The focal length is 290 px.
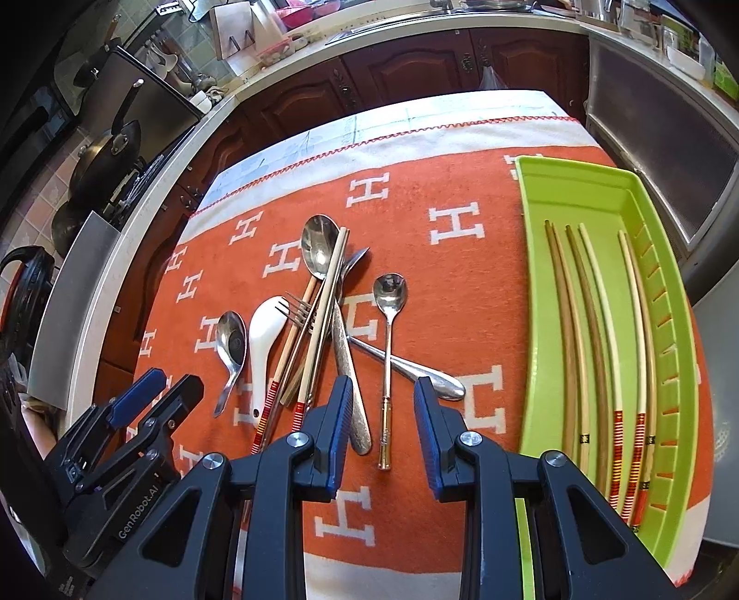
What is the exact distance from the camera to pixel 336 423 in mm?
93

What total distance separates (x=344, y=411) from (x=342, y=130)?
17.57 inches

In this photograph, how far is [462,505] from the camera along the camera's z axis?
0.144m

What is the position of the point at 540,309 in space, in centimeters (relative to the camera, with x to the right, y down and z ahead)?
(11.1, -0.5, 17.8)

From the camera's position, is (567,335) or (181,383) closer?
(181,383)

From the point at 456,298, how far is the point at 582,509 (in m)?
0.171

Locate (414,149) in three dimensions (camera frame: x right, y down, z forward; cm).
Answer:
(3.9, -20.3, 30.1)

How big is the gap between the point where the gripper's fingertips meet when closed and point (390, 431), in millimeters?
63

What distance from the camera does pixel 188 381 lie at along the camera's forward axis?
14.4cm

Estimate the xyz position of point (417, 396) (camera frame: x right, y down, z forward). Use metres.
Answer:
(0.015, 0.033, 0.113)

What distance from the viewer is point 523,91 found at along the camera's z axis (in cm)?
32.1

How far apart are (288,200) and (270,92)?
0.654 metres

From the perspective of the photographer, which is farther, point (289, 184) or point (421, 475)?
point (289, 184)

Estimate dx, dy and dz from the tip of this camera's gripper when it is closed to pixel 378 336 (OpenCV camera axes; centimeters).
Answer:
(-0.3, -2.1, 8.3)

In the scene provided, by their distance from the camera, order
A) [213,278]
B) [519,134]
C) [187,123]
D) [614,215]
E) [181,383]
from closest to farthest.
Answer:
[181,383], [614,215], [519,134], [213,278], [187,123]

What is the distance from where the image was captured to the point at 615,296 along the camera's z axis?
16.1 cm

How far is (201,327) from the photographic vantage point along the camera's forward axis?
28.7 centimetres

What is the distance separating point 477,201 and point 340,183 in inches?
6.47

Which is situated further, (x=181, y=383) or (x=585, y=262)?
(x=585, y=262)

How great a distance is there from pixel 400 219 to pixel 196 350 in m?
0.266

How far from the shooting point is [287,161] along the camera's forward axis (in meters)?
0.396

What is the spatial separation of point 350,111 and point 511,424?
3.014 feet

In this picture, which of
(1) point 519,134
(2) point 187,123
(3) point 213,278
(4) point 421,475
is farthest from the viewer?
(2) point 187,123

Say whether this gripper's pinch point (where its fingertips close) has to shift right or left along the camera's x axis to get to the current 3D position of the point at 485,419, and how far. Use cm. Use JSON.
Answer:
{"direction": "right", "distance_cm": 6.5}

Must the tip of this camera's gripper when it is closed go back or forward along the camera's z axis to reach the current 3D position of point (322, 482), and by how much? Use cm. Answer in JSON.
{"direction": "back", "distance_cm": 6.3}

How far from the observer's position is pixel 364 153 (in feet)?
1.072

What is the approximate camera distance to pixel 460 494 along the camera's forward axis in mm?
67
